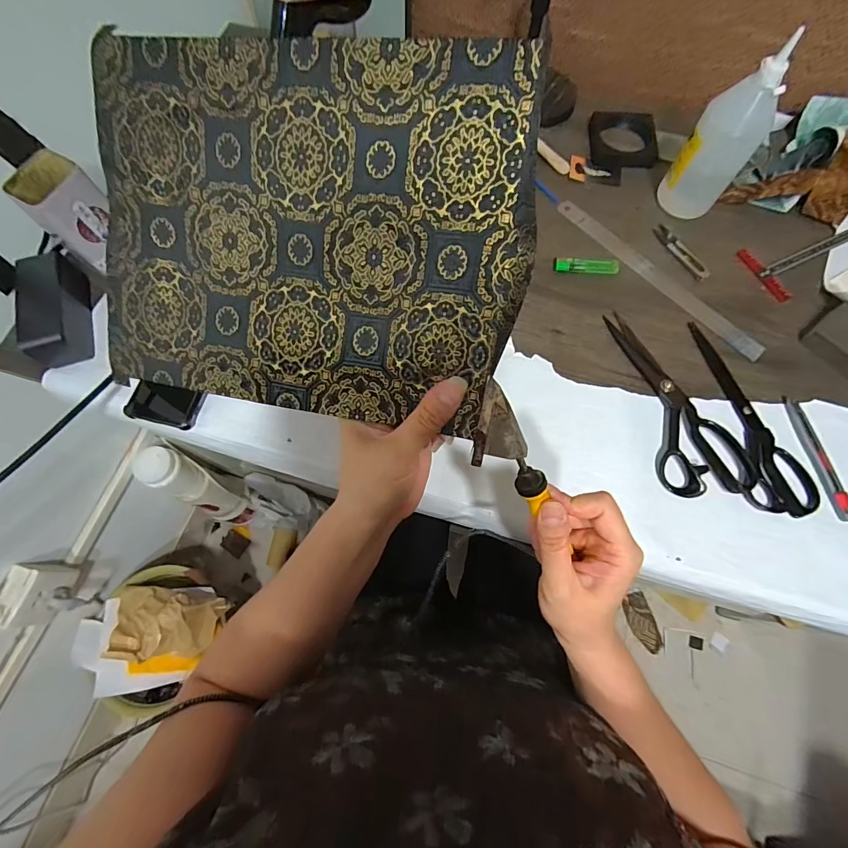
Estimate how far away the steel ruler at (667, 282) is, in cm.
55.7
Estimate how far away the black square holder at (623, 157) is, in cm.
61.9
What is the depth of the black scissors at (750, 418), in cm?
48.6
